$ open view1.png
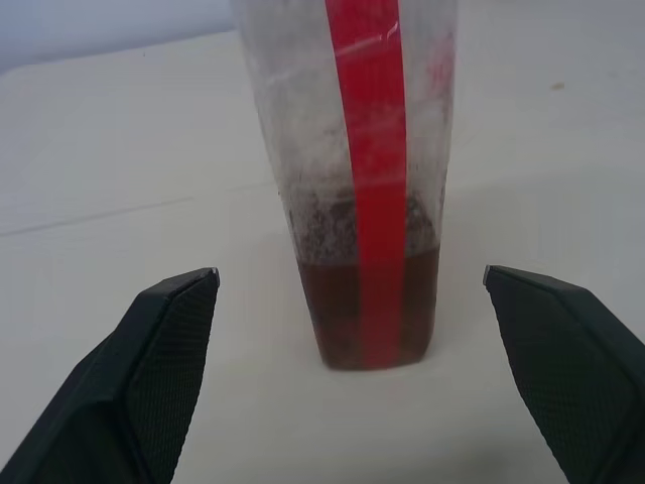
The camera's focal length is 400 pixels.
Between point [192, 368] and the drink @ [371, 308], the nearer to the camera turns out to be point [192, 368].
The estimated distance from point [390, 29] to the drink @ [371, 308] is 8.3 cm.
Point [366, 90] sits 9.3 cm from the camera.
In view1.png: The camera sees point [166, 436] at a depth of 6.9 cm.
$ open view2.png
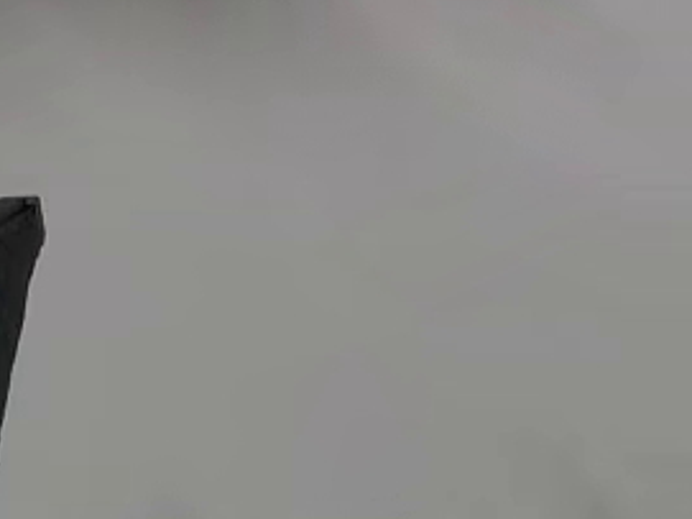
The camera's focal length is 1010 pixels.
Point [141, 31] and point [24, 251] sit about 20.1 cm from each other.
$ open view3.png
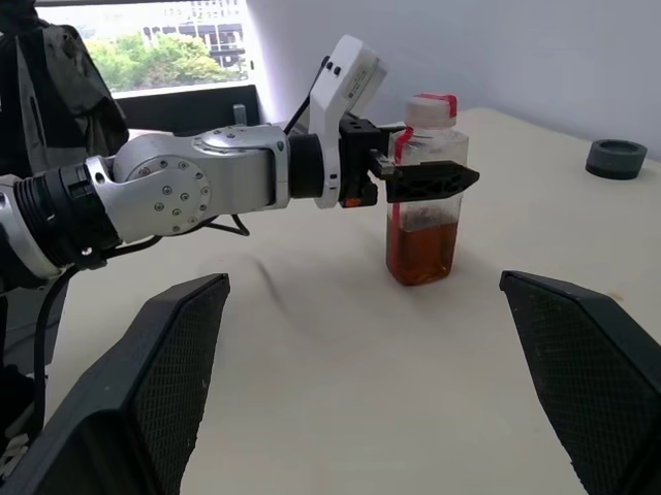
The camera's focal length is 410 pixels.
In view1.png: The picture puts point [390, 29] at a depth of 7.9 cm.
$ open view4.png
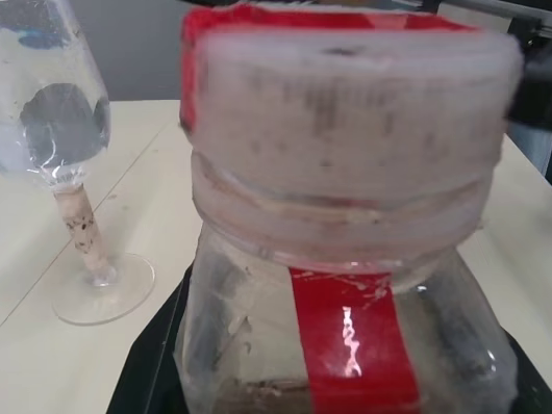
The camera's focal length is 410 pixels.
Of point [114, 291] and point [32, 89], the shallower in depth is point [32, 89].
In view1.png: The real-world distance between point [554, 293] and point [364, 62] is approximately 6.2 cm.
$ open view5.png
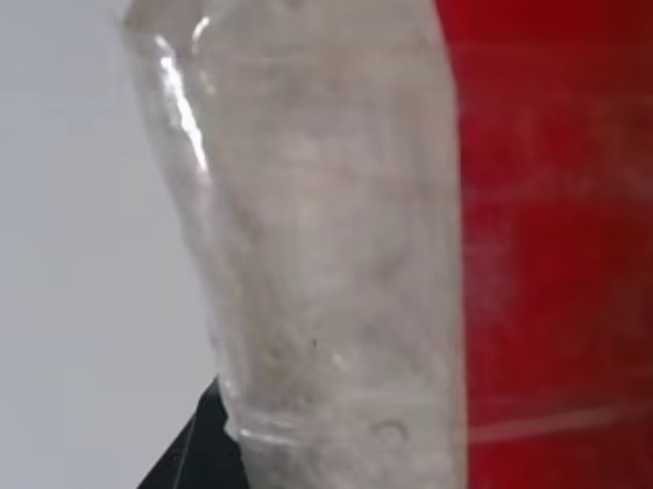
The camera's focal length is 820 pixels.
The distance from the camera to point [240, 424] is 7.0 cm.
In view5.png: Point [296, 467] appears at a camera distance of 6.5 cm.
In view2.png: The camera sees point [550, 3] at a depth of 31.1 cm.
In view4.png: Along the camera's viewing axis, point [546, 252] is 27.9 cm out.
